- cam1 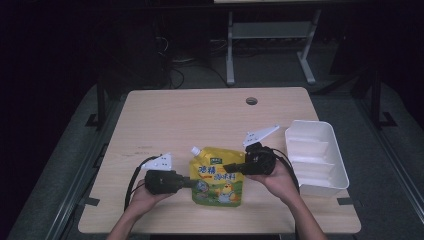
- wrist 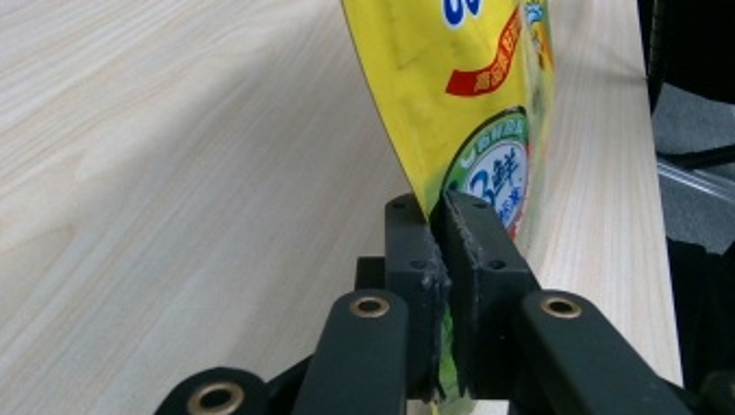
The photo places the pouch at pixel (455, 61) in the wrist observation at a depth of 9.7 centimetres.
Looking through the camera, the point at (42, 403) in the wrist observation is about 14.1 centimetres away.
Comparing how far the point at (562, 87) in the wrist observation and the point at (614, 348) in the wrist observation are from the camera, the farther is the point at (562, 87) in the wrist observation.
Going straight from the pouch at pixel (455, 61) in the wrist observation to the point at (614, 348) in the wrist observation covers 6.2 centimetres.
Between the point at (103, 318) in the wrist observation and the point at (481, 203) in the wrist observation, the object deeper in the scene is the point at (103, 318) in the wrist observation.
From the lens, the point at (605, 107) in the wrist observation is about 29.4 centimetres away.
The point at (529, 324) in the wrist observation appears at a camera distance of 6.8 centimetres.
